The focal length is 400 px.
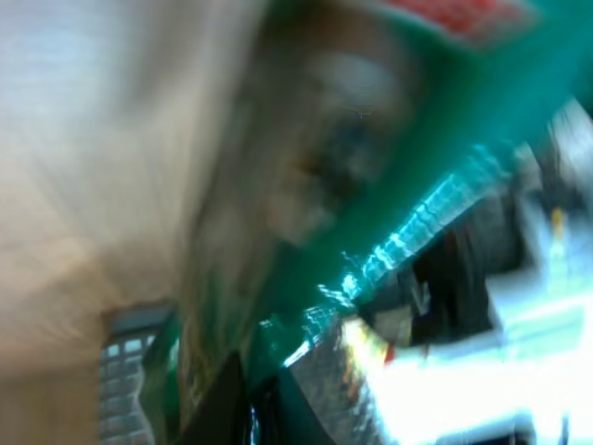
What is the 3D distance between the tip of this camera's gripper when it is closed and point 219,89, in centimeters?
17.9

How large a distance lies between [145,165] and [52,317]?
1.136 feet

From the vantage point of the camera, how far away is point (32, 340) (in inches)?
21.73

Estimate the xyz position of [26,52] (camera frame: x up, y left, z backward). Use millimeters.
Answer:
(78, 124, -170)

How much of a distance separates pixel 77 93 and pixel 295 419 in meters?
0.20

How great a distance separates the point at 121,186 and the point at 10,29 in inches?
5.42

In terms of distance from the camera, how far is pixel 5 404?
0.79 metres

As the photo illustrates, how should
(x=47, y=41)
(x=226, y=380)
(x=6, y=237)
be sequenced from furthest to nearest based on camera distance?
(x=6, y=237)
(x=47, y=41)
(x=226, y=380)

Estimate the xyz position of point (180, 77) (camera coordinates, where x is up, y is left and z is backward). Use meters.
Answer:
(0.079, 0.063, -0.213)

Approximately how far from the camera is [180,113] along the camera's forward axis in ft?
0.78

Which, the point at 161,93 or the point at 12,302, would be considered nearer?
the point at 161,93

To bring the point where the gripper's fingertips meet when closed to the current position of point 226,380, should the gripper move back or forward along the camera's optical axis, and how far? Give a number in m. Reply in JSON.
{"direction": "back", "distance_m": 0.021}

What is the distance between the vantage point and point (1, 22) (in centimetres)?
15.5

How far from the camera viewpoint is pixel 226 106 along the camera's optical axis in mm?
244

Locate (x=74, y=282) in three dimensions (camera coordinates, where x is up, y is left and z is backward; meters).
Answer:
(-0.066, 0.243, -0.415)

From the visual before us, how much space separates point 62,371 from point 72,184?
2.362 feet

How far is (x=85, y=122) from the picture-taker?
219 millimetres

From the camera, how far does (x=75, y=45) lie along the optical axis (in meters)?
0.18

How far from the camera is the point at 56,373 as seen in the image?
80.5cm

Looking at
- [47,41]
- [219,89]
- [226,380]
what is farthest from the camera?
[219,89]

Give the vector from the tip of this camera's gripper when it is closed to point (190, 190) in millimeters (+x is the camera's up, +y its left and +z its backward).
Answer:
(60, 76, -225)

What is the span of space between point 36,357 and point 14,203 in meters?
0.52

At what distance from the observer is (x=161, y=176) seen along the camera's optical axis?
288 mm

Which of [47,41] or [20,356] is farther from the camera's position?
[20,356]

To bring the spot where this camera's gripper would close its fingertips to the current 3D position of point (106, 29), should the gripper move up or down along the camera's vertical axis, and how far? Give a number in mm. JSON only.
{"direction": "up", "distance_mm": 123}

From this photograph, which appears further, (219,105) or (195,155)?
(195,155)

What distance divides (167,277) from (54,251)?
0.16m
